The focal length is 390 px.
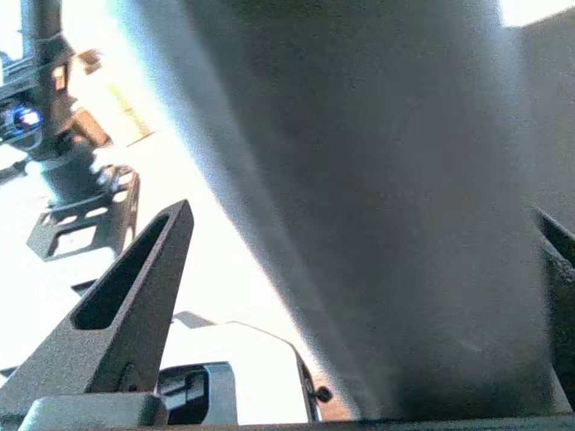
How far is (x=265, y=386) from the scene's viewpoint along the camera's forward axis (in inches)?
22.82

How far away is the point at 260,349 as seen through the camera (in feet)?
2.065

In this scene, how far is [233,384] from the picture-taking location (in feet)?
1.995

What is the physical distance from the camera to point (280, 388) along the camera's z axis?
1.867 feet

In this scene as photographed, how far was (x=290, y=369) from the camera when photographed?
23.03 inches
